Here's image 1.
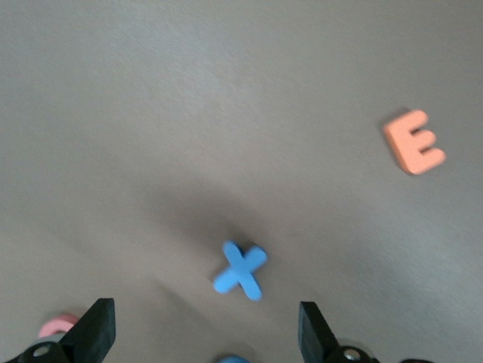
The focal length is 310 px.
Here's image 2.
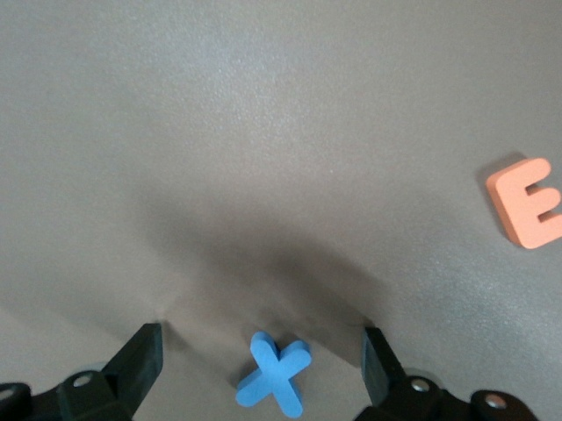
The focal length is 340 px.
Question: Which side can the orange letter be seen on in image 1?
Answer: right

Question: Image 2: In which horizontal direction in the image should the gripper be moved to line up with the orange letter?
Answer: right

